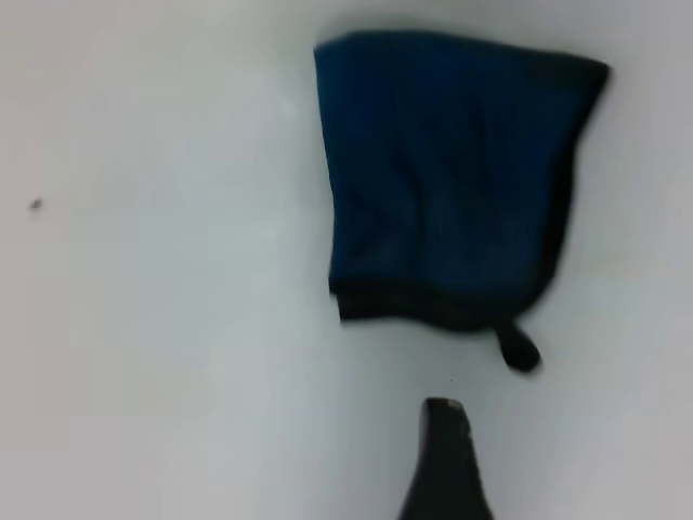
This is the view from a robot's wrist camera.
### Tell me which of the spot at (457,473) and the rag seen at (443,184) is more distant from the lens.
rag seen at (443,184)

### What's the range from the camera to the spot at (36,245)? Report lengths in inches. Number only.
10.8

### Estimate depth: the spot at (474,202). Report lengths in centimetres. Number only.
27.4

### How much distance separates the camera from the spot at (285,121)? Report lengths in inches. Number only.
10.4

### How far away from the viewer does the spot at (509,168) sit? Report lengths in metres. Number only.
0.270

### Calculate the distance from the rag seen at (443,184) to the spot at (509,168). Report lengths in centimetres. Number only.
2.8

